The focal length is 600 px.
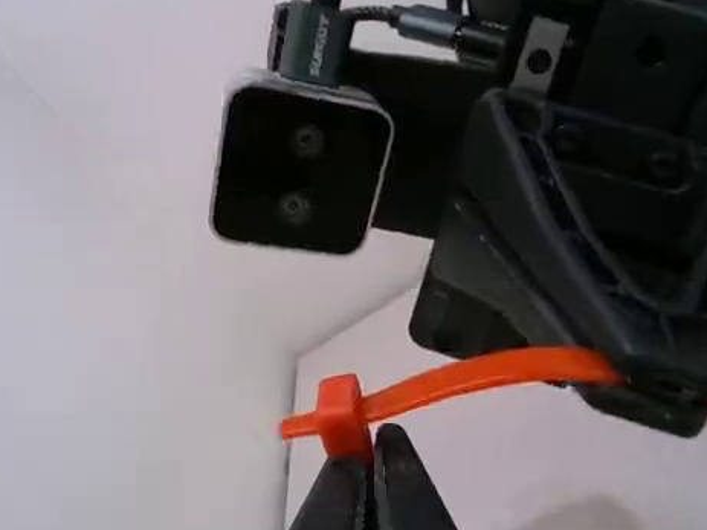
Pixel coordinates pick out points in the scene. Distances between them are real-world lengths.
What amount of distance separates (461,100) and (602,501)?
447mm

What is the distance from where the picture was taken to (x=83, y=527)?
0.545 metres

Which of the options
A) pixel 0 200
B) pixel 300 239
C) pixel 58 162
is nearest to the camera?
pixel 300 239

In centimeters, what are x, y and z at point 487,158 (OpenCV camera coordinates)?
(2.9, -2.3, 12.6)

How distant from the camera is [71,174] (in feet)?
2.719

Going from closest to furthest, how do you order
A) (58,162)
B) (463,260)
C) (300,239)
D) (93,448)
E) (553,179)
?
(553,179) < (463,260) < (300,239) < (93,448) < (58,162)

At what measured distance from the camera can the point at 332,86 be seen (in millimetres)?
146

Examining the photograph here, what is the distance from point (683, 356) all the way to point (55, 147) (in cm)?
90.1

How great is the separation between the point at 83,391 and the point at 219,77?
465mm

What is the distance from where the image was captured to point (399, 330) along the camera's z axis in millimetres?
944

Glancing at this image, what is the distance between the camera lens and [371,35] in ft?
2.730

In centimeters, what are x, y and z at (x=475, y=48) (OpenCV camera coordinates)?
(3.9, -6.9, 18.7)

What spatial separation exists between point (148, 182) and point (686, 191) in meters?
0.887

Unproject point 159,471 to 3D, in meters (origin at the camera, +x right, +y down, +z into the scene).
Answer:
(-0.211, 0.224, 0.659)

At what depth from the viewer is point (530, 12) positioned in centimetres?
14.2

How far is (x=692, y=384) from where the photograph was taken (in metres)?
0.073

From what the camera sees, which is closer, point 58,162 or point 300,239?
point 300,239

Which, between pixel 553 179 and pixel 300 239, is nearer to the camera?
pixel 553 179

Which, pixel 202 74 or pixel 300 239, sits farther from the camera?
pixel 202 74

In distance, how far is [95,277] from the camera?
29.69 inches

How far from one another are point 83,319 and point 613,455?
58.1 cm

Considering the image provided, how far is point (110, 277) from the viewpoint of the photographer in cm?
77.7

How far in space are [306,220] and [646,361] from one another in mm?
97
